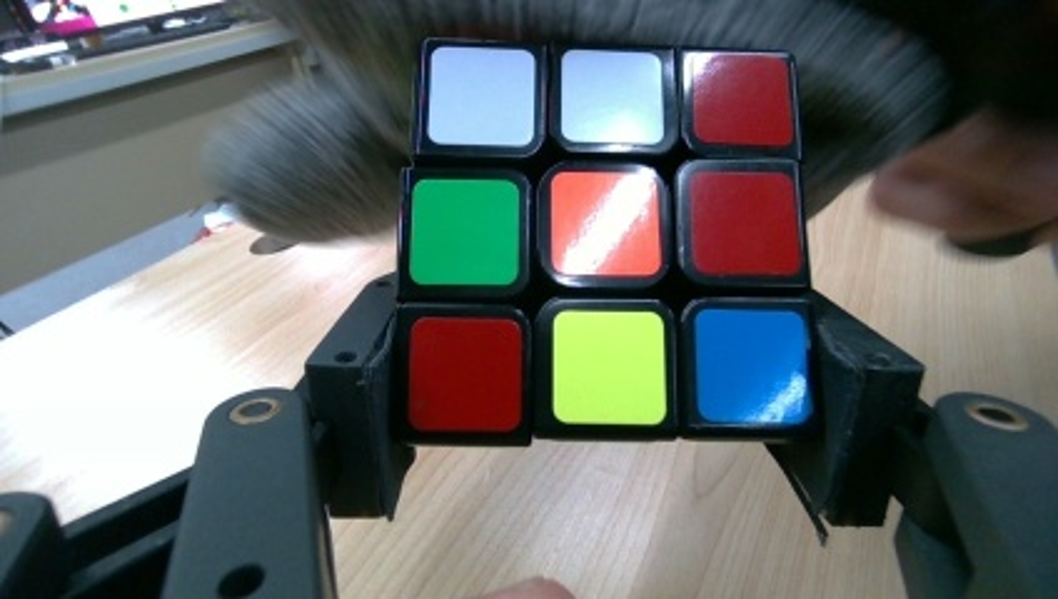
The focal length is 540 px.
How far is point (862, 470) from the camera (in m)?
0.074
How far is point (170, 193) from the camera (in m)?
1.486
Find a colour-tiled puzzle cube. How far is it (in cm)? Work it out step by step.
Location: (607, 245)
Endpoints: (400, 242), (804, 242)
Size in pixels = 804 - 400 = 404 px
Actual size ≈ 6.2 cm
Distance from the camera = focal length · actual size / size in pixels = 540 · 6.2 / 404 = 8.3 cm
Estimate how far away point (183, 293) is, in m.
0.405
